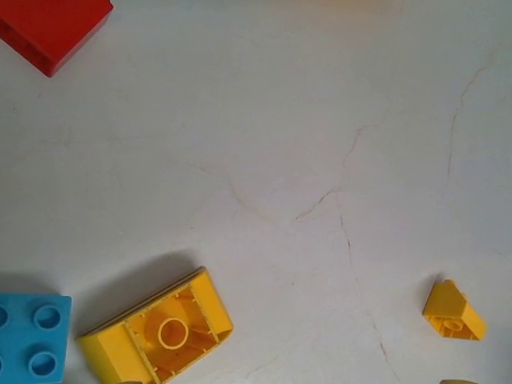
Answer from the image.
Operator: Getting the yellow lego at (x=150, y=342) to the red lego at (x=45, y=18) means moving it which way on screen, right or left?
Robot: left
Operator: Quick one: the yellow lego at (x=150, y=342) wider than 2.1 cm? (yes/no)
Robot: yes
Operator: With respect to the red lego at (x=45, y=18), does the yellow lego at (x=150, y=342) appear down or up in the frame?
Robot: down
